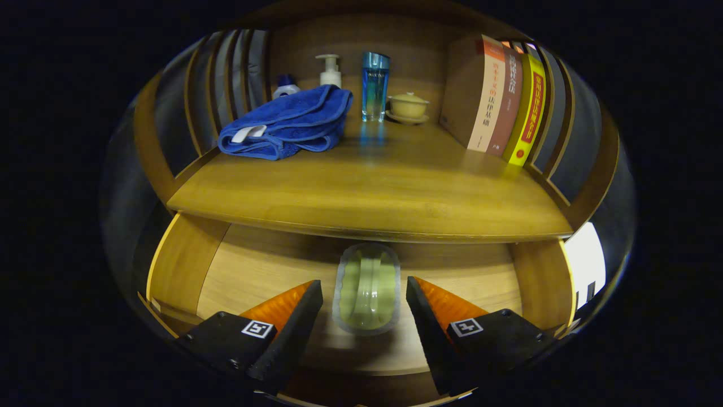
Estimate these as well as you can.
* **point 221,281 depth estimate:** 190 mm
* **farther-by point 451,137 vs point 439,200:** 144 mm
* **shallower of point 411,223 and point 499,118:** point 411,223
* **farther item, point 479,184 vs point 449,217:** point 479,184
